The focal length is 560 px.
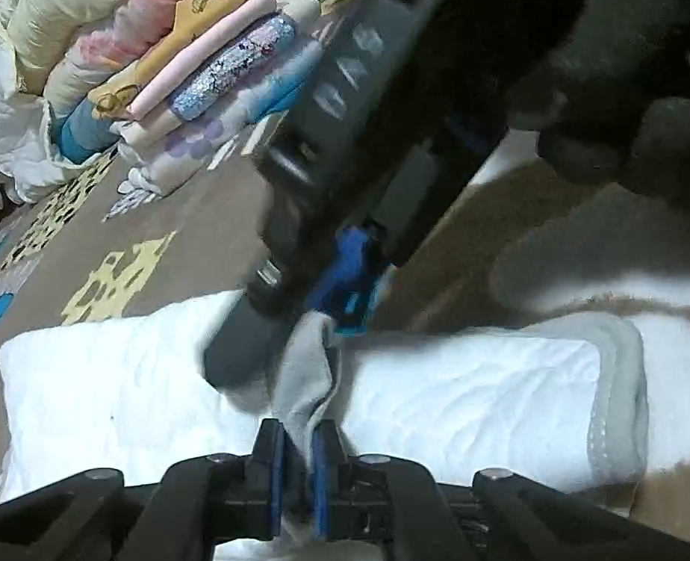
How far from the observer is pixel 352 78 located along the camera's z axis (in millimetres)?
102

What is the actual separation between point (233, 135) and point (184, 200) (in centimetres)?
8.4

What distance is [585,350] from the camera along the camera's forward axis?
0.133 metres

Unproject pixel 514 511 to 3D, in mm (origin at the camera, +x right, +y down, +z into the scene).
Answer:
(27, 36, 79)

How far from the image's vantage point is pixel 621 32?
0.343 ft

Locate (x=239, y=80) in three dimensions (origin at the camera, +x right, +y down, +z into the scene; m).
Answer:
(-0.093, -0.182, 0.476)

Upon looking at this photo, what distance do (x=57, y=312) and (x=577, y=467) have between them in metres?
0.463

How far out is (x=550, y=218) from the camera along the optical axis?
205 mm

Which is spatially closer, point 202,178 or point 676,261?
point 676,261

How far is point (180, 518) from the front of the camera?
7.6 centimetres

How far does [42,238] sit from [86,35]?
357 millimetres

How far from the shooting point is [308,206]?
112 mm

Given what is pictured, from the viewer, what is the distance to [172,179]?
0.484m

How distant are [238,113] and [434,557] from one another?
0.473 meters

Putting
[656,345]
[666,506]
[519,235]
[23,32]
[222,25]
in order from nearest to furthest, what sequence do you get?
1. [666,506]
2. [656,345]
3. [519,235]
4. [222,25]
5. [23,32]

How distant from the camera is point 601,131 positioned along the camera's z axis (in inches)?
4.72

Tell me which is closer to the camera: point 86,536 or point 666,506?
point 86,536

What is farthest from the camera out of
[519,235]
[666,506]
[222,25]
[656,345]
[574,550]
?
[222,25]

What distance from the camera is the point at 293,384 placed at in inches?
5.59

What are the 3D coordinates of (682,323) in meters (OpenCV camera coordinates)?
(0.102, 0.011, 0.145)

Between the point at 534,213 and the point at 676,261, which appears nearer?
the point at 676,261

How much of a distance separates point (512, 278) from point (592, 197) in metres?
0.047

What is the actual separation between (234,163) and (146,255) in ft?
0.336
